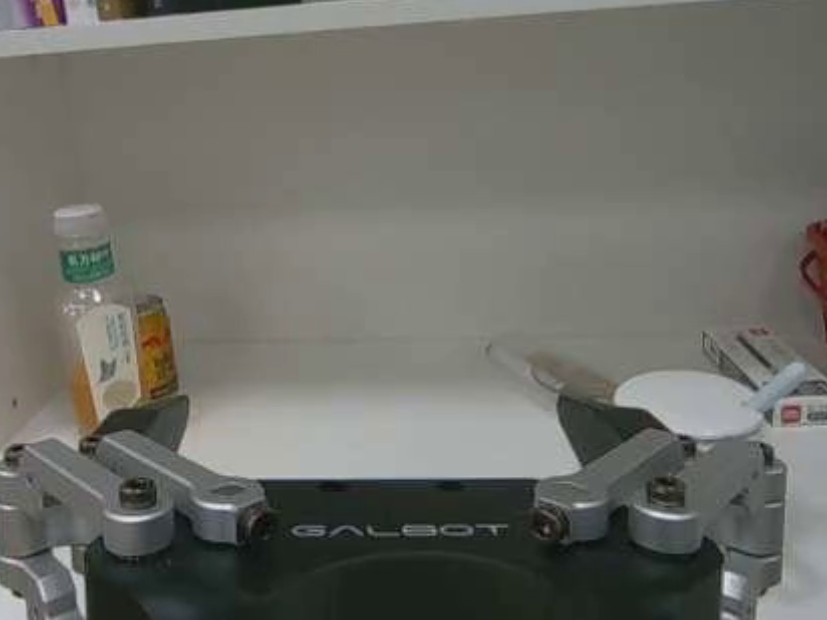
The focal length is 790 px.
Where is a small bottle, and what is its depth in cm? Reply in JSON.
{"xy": [97, 307], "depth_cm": 61.1}
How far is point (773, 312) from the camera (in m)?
0.749
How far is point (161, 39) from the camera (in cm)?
44.9
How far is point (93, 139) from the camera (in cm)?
80.5
